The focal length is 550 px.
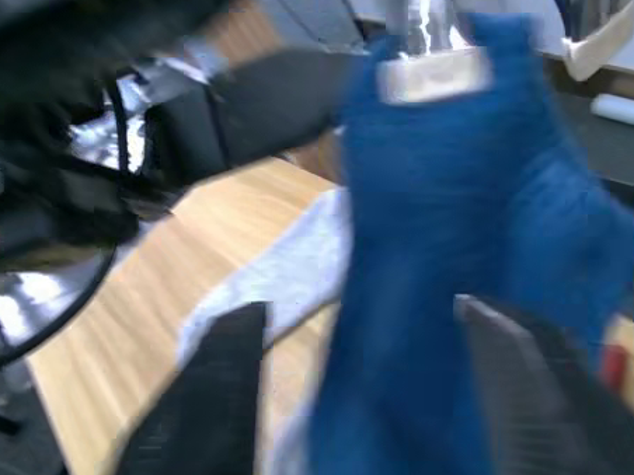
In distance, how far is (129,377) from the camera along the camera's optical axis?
43.7cm

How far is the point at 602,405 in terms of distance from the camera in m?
0.067

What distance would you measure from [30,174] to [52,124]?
0.040 feet

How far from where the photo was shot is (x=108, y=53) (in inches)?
3.22

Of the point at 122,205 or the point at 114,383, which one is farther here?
the point at 114,383

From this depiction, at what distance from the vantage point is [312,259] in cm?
41.5

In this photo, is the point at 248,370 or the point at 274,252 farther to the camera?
the point at 274,252

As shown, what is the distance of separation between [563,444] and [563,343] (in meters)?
0.017

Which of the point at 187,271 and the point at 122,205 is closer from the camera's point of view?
the point at 122,205

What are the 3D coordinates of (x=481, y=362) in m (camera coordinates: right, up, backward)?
(0.027, -0.021, -0.089)

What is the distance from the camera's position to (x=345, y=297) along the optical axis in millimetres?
127

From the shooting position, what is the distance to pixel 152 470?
0.204ft

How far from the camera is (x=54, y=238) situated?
12.0cm

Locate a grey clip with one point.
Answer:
(418, 10)

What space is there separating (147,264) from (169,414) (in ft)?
1.574

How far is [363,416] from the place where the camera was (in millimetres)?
120

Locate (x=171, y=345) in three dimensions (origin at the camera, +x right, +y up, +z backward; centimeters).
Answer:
(-11.7, -8.7, -43.7)
